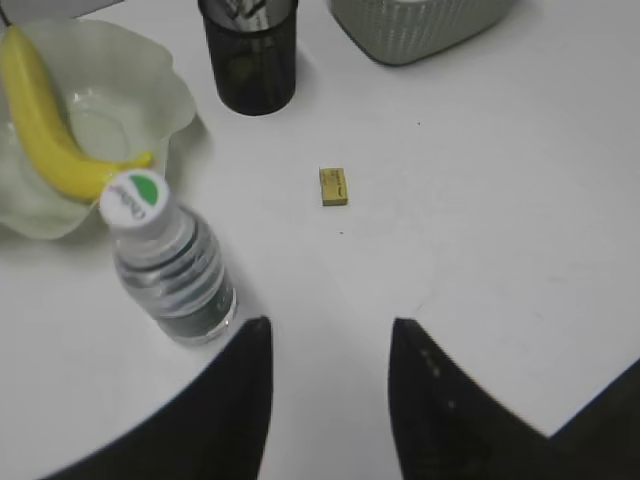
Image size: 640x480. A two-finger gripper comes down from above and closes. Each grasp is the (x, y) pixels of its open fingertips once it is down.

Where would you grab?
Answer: [[308, 190], [357, 188]]

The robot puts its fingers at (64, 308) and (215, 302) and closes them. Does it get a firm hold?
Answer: No

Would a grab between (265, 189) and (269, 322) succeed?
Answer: No

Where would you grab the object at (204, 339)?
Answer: [[100, 269], [212, 211]]

